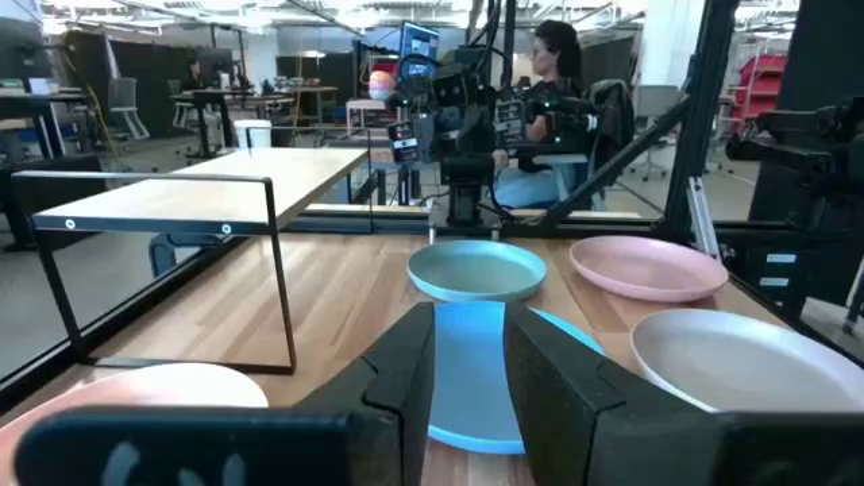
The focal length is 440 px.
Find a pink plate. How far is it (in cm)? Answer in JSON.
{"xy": [645, 269], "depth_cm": 63.8}
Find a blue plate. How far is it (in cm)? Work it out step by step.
Location: (463, 270)
Edge pixels: (408, 272), (546, 269)
Span in the image = √((546 - 408)² + (272 - 269)²) = 138 px
Actual span ≈ 18.1 cm
Distance from the camera = focal length × actual span / span in the image = 440 × 18.1 / 138 = 57.7 cm
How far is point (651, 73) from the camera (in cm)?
374.9
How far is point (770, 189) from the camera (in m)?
1.73
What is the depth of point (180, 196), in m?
0.41
